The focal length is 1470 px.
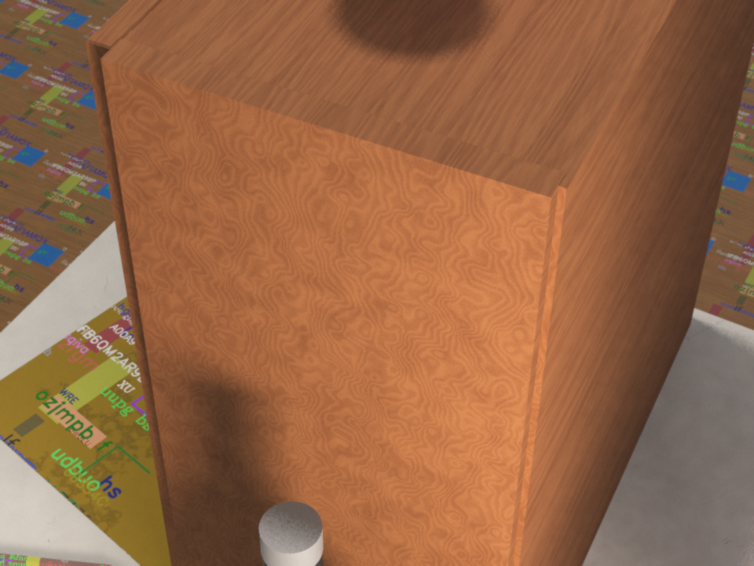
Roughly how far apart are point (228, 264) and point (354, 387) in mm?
88

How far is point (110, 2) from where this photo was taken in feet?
10.355

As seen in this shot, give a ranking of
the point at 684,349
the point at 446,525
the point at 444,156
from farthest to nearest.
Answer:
the point at 684,349 → the point at 446,525 → the point at 444,156

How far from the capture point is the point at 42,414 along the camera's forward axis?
1132mm

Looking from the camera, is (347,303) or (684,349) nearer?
(347,303)

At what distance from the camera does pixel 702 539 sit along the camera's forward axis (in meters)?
1.054

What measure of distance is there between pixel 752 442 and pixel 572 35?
0.544 meters

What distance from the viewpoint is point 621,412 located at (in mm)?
973

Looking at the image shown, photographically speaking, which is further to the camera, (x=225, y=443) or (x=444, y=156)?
(x=225, y=443)

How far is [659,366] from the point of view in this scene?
1092mm

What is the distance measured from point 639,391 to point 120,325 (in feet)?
1.411

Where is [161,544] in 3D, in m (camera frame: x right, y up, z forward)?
(-0.154, -0.186, 1.048)

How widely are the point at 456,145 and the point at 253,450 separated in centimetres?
26.4

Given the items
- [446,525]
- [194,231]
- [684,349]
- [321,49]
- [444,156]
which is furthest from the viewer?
[684,349]

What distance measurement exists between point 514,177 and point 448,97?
2.31 inches

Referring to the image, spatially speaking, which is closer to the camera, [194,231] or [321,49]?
[321,49]

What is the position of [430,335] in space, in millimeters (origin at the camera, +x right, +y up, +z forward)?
(25, -24, 675)

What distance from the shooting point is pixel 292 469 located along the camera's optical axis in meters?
0.799

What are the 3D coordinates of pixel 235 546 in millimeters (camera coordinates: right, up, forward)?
(-85, -158, 882)

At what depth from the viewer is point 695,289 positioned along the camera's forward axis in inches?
45.51

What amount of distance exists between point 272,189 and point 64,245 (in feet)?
6.654

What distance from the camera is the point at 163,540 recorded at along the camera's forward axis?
3.445 feet

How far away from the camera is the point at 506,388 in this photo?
67.6 centimetres
